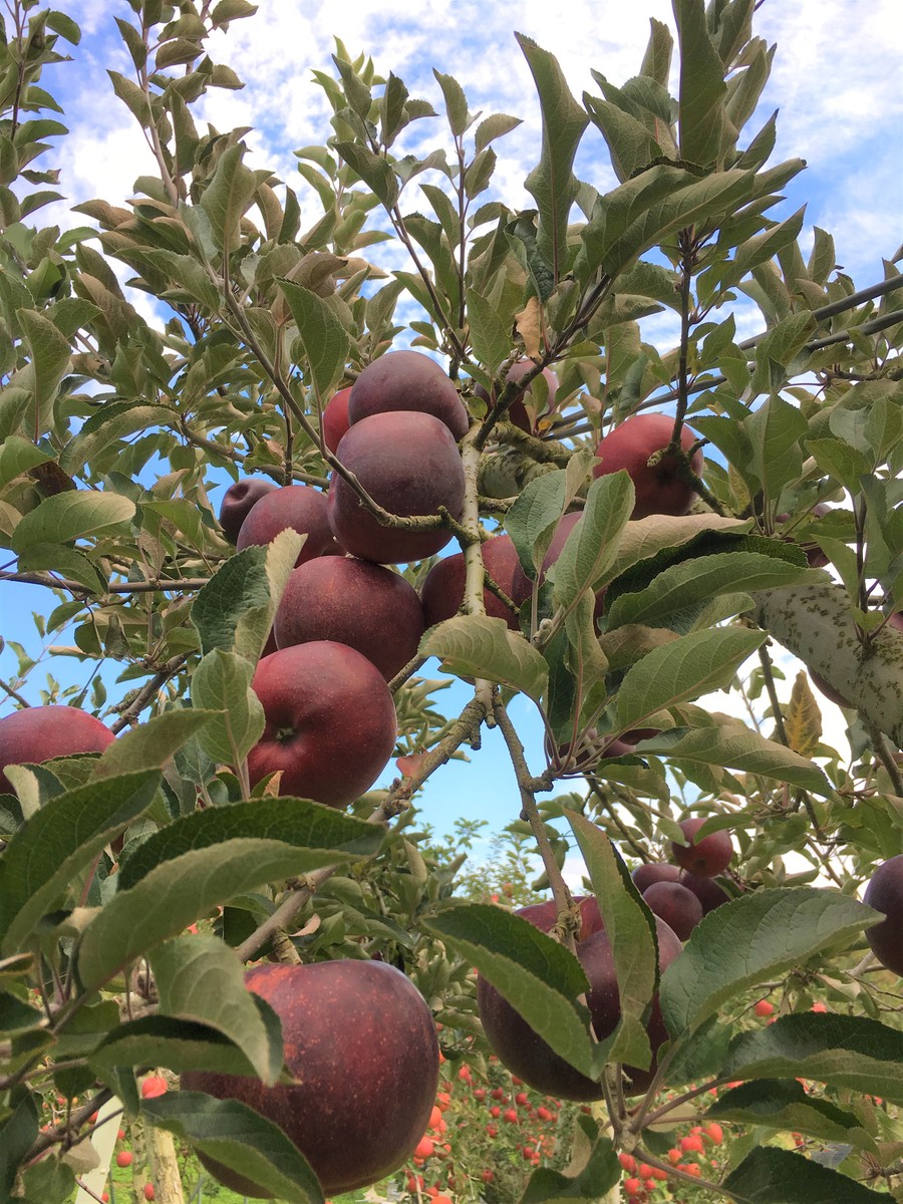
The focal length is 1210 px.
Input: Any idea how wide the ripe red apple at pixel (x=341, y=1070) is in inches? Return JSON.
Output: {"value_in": 3.2}
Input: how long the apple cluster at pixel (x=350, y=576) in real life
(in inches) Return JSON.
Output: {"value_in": 8.6}
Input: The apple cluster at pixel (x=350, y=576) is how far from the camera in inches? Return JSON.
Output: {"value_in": 22.7}
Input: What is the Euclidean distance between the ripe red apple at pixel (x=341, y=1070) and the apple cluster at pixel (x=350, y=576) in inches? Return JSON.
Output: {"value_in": 9.3}
